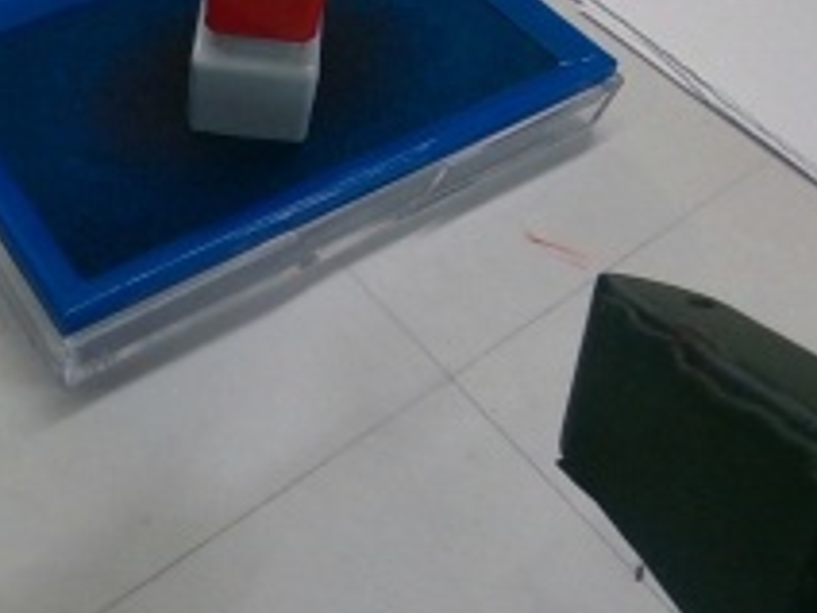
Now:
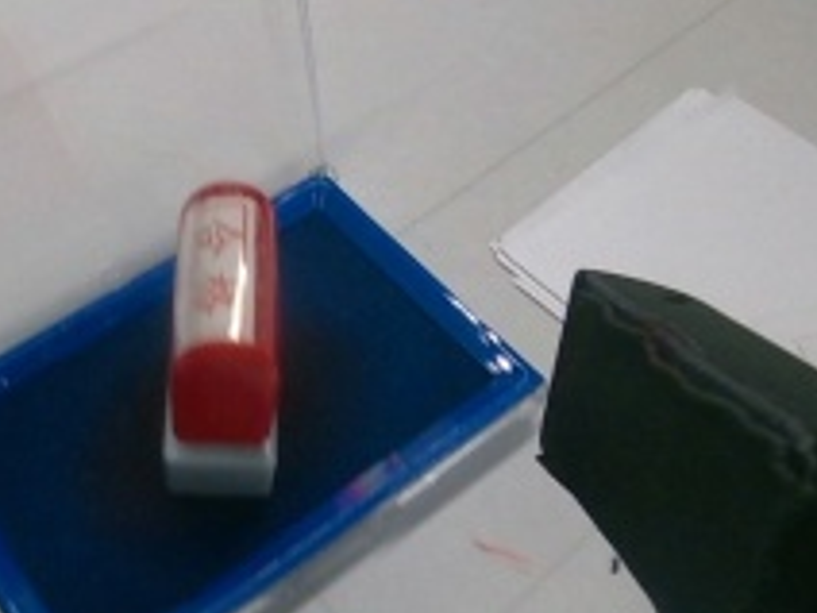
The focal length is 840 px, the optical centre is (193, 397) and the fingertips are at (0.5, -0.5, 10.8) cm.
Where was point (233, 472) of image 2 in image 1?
[268, 83]
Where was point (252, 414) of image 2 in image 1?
[297, 8]
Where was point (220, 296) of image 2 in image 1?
out of view
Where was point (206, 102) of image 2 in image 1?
out of view
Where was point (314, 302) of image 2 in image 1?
out of view
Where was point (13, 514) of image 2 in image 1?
[15, 133]
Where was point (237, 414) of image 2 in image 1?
[279, 5]
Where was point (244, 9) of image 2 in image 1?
out of view
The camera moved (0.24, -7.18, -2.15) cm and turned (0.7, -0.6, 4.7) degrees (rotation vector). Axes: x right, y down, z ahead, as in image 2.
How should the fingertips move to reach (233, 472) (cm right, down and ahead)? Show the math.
In image 1: (268, 83)
Lens distortion: small
Corrected for the turn = (268, 83) rotated by (-0.7, 0.6, -4.7) degrees = (251, 89)
Shift in y = 89 - 472 = -383 px
Pixels from centre = 89 - 397 = -308 px
Depth = (focal length × move down - pixels from centre × move ahead) / shift = (840 × (-7.18) - (-308) × (-2.15)) / (-383) = (-6031.2 - 662.2) / (-383) = -6693.4 / (-383) = 17.5 cm
Right of the camera = (x - centre x) × depth / focal length = (233 - 193) × 17.5 / 840 = 0.8 cm
Down from the camera = (y - centre y) × depth / focal length = (472 - 397) × 17.5 / 840 = 1.6 cm
From the fingertips = (right, down, depth) - fingertips = (0.8, 1.6, 17.5) - (0.5, -0.5, 10.8) = (0.3, 2.1, 6.7) cm
Between the fingers? no
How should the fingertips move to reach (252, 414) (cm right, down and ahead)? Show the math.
In image 1: (297, 8)
Lens distortion: small
Corrected for the turn = (297, 8) rotated by (-0.7, 0.6, -4.7) degrees = (274, 12)
Shift in y = 12 - 414 = -402 px
Pixels from centre = 12 - 397 = -385 px
Depth = (focal length × move down - pixels from centre × move ahead) / shift = (840 × (-7.18) - (-385) × (-2.15)) / (-402) = (-6031.2 - 827.75) / (-402) = -6858.95 / (-402) = 17.1 cm
Right of the camera = (x - centre x) × depth / focal length = (252 - 193) × 17.1 / 840 = 1.2 cm
Down from the camera = (y - centre y) × depth / focal length = (414 - 397) × 17.1 / 840 = 0.3 cm
From the fingertips = (right, down, depth) - fingertips = (1.2, 0.3, 17.1) - (0.5, -0.5, 10.8) = (0.7, 0.8, 6.3) cm
Between the fingers? no
